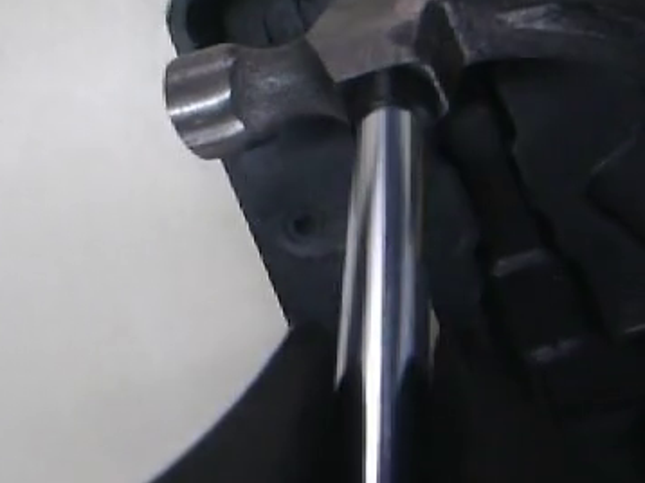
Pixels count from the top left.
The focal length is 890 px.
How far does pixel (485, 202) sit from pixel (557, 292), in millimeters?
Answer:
Taking depth into account, pixel (557, 292) and pixel (485, 202) are 30 mm apart.
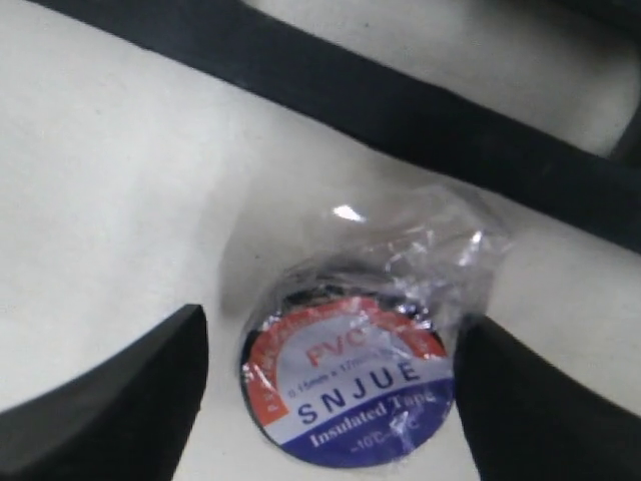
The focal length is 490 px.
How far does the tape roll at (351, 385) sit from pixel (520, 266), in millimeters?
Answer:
Taking depth into account, pixel (520, 266) and the tape roll at (351, 385) are 53 mm apart.
